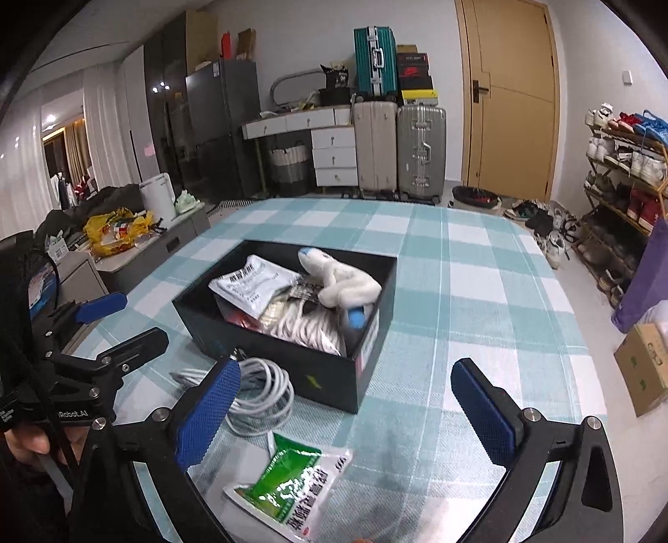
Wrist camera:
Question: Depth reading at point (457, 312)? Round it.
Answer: 27 cm.

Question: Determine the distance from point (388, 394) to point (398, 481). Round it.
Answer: 8 cm.

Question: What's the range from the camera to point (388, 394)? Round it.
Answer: 20 cm.

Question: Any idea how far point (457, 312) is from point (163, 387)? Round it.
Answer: 33 cm.

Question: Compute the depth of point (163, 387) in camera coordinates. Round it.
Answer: 20 cm.

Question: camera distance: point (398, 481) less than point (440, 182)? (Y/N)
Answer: Y.

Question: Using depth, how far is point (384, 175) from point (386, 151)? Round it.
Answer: 19 cm.

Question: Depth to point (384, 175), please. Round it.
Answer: 176 cm.

